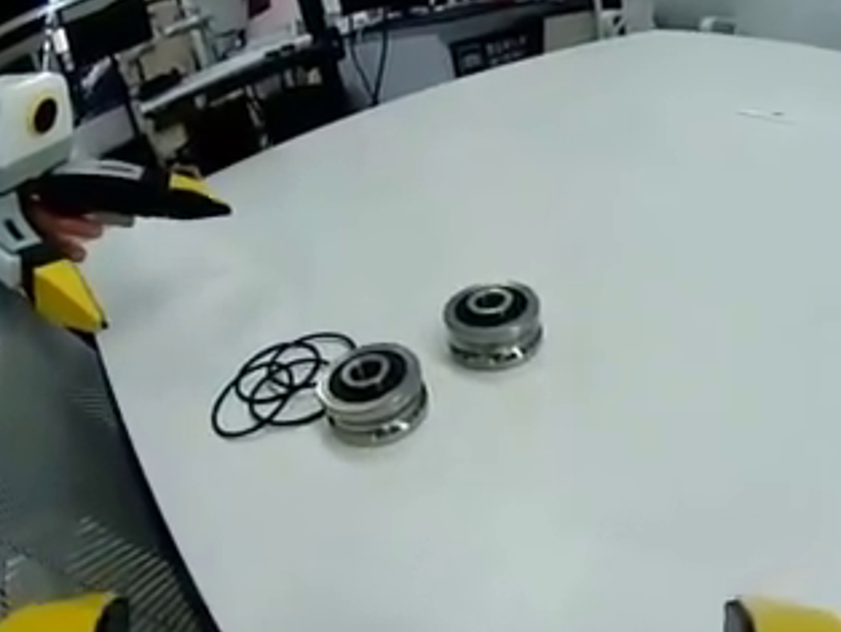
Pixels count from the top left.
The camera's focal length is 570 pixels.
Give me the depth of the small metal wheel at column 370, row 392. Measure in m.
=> Roughly 0.208 metres.
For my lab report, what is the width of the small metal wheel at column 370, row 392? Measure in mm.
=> Roughly 38 millimetres.
